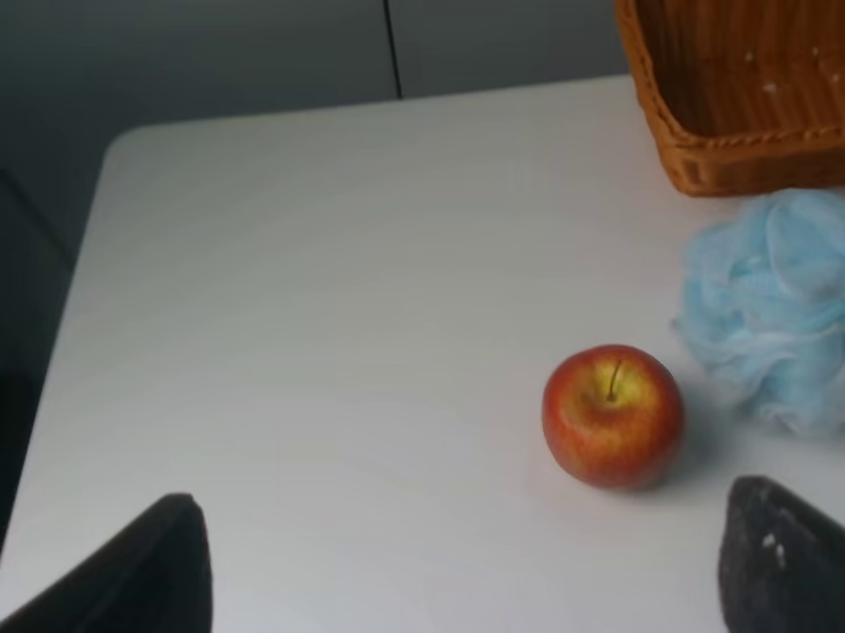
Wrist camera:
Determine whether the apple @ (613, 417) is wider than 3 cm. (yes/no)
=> Yes.
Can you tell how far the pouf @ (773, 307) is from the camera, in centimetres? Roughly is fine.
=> 43 cm.
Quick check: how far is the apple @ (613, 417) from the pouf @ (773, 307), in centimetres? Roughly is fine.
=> 10 cm.
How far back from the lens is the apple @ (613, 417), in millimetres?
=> 426 mm.
